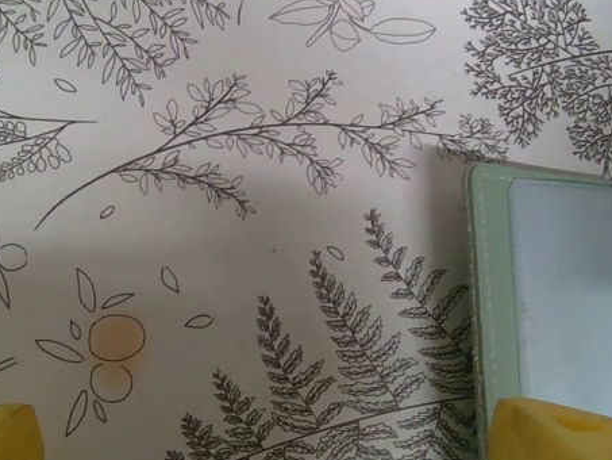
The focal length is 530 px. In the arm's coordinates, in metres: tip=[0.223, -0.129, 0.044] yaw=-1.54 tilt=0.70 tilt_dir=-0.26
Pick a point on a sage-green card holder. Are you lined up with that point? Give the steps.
Sage-green card holder: at (577, 261)
Spot straight below the gripper: (233, 406)
Error right in the picture ≈ 0.093 m
Error up in the picture ≈ 0.034 m
Picture right, in the arm's axes = (cos(yaw), sin(yaw)) = (cos(-1.54), sin(-1.54)) = (0.031, -1.000)
Picture up, in the arm's axes = (-sin(yaw), cos(yaw)) = (1.000, 0.031)
Move = error right × picture right + error up × picture up = 0.093 × (0.031, -1.000) + 0.034 × (1.000, 0.031) = (0.037, -0.092) m
Target = tip + move = (0.223, -0.129) + (0.037, -0.092) = (0.260, -0.221) m
Length of the move = √(0.037² + (-0.092)²) = 0.099 m
Lined up (within 0.02 m)? 0.099 ≥ 0.02, so no
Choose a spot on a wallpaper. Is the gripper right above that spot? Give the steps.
Wallpaper: at (147, 150)
Spot straight below the gripper: (233, 406)
Error right in the picture ≈ -0.021 m
Error up in the picture ≈ 0.062 m
Picture right, in the arm's axes = (cos(yaw), sin(yaw)) = (cos(-1.54), sin(-1.54)) = (0.031, -1.000)
Picture up, in the arm's axes = (-sin(yaw), cos(yaw)) = (1.000, 0.031)
Move = error right × picture right + error up × picture up = -0.021 × (0.031, -1.000) + 0.062 × (1.000, 0.031) = (0.061, 0.023) m
Target = tip + move = (0.223, -0.129) + (0.061, 0.023) = (0.284, -0.106) m
Length of the move = √(0.061² + 0.023²) = 0.065 m
Lined up (within 0.02 m)? 0.065 ≥ 0.02, so no
